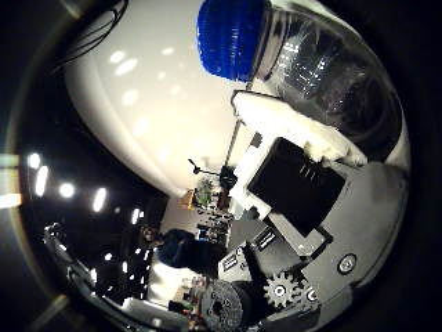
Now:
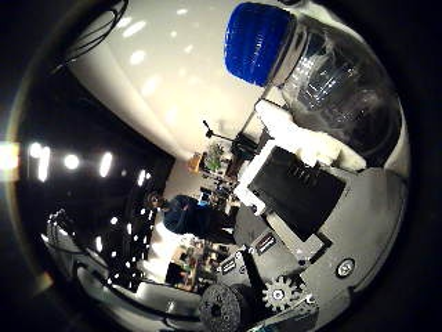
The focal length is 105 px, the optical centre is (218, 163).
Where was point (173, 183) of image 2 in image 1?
[168, 221]
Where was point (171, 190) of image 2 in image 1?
[167, 227]
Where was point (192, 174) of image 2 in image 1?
[187, 212]
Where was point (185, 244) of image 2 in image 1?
[186, 284]
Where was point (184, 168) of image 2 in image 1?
[178, 205]
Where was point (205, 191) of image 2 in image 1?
[202, 228]
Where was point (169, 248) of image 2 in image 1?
[169, 290]
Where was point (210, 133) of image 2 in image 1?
[197, 170]
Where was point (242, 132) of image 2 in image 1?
[226, 165]
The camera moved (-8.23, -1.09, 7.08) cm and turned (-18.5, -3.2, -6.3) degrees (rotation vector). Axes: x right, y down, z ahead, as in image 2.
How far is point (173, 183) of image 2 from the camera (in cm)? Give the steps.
Match in image 1: (168, 221)
Lens distortion: too large to triangulate
Depth ~ 651.8 cm
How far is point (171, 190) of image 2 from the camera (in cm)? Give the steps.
Match in image 1: (167, 227)
Lens distortion: too large to triangulate
Depth ~ 640.4 cm
